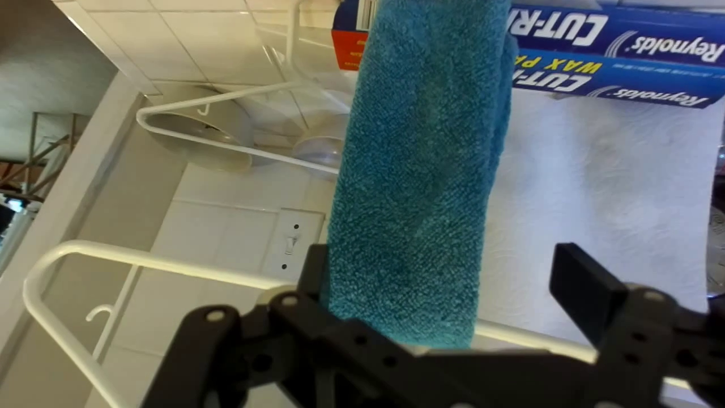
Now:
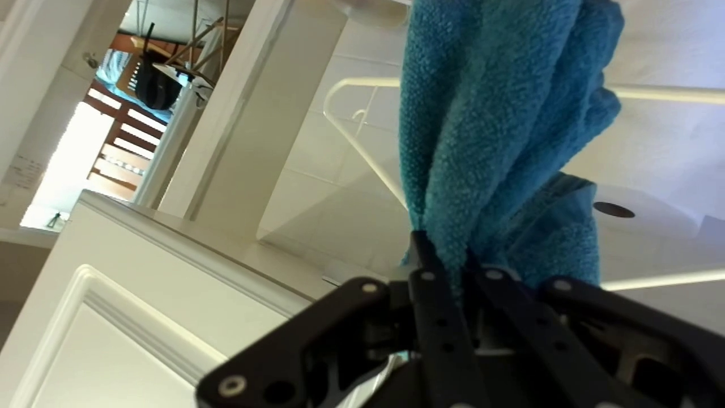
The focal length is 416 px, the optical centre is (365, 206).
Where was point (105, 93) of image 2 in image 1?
out of view
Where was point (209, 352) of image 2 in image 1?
out of view
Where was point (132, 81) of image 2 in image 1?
out of view
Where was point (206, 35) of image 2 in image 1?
[49, 153]
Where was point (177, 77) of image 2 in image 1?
[6, 203]
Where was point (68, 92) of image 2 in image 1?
out of view
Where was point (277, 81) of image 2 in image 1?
[105, 234]
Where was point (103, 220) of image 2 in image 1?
out of view
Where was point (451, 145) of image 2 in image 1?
moved
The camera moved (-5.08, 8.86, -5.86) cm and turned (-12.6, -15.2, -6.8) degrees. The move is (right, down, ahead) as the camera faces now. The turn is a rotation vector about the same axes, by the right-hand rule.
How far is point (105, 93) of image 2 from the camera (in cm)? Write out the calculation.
Same point in image 1: out of view, so can't triangulate
Depth by eye ≈ 481.5 cm
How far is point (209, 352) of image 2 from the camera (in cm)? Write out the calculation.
Same point in image 1: out of view, so can't triangulate
Depth by eye ≈ 31.6 cm
